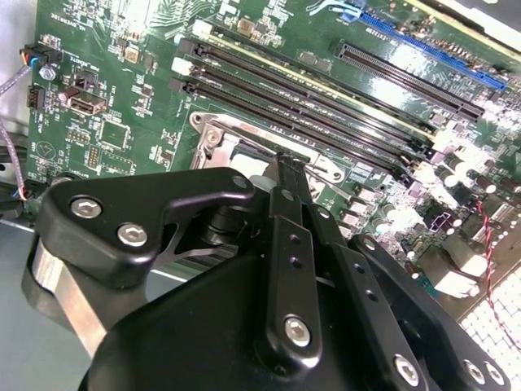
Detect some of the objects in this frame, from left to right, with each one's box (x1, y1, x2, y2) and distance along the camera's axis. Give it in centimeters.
- green computer motherboard: [28, 0, 521, 261], 18.1 cm
- red wire: [477, 202, 521, 351], 18.7 cm

